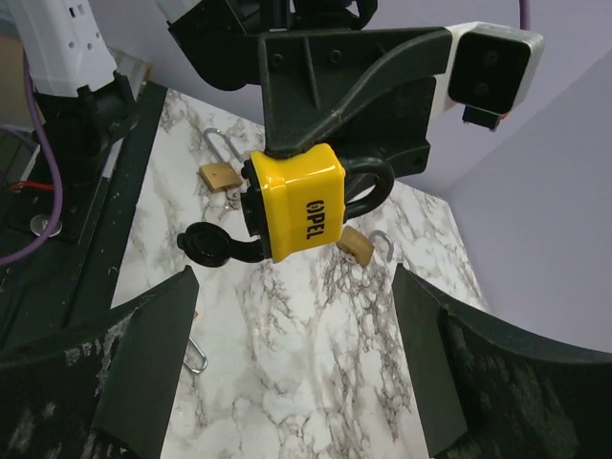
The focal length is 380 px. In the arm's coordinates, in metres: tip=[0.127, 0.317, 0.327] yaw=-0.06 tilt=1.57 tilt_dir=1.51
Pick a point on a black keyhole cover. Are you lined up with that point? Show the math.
Black keyhole cover: at (203, 245)
Spot straight below the gripper: (126, 435)
Error right in the image ~ -0.033 m (measured in the arm's xy plane; from this camera angle, the point appears right of the landing spot)
Error up in the image ~ 0.017 m
Image right, in the arm's axes = (cos(yaw), sin(yaw)) = (cos(-0.06), sin(-0.06)) = (0.998, -0.060)
Image up, in the arm's axes = (-sin(yaw), cos(yaw)) = (0.060, 0.998)
Move = error right * image right + error up * image up = -0.033 * (0.998, -0.060) + 0.017 * (0.060, 0.998) = (-0.032, 0.019) m
Goal = tip + move = (0.127, 0.317) + (-0.032, 0.019) = (0.095, 0.336) m
Distance to move = sqrt((-0.032)**2 + 0.019**2) = 0.037 m
Lined up (within 0.02 m)? 0.037 >= 0.02, so no
